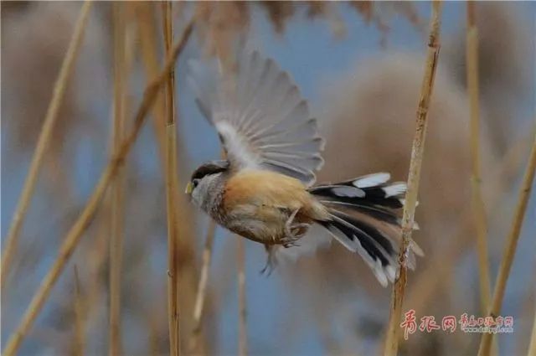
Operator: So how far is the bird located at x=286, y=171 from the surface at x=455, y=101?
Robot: Close to 11.4 cm.
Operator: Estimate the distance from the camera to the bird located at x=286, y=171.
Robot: Estimated at 55.0 cm.
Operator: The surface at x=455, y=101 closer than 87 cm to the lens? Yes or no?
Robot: Yes
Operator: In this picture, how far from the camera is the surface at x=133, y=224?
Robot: Estimated at 57.6 cm.
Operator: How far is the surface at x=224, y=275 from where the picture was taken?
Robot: Looks like 58.3 cm.
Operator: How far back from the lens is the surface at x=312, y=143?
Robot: Approximately 55.8 cm.
